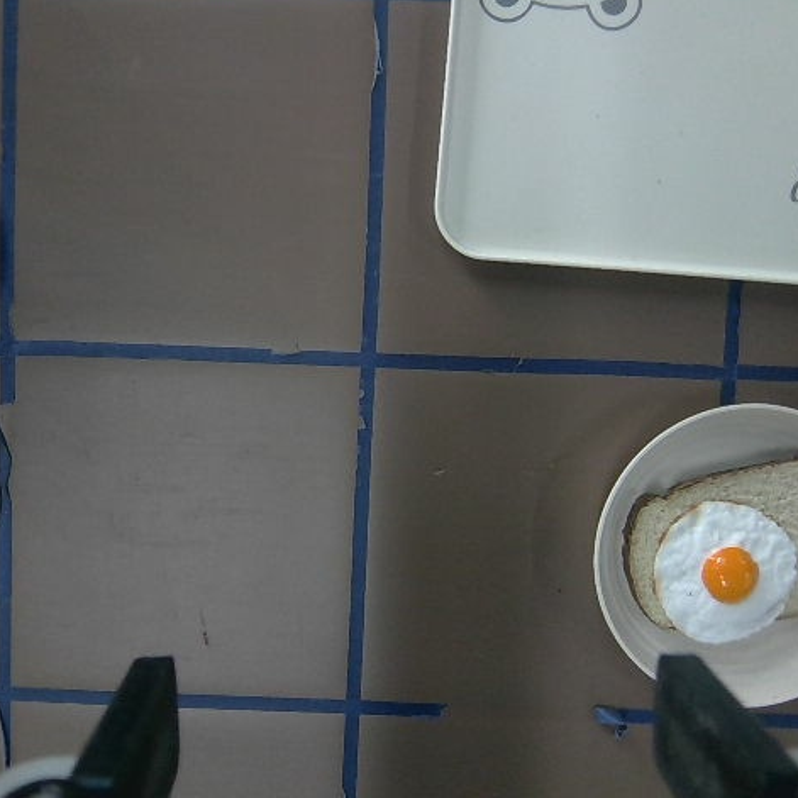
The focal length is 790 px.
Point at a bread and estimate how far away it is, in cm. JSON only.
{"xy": [790, 492], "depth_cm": 50.7}
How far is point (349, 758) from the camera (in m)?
0.541
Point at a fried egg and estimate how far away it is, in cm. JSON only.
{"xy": [725, 559], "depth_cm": 49.7}
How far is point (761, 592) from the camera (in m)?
0.501
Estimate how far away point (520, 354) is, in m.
0.521
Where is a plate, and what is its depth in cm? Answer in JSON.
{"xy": [775, 666], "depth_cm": 52.0}
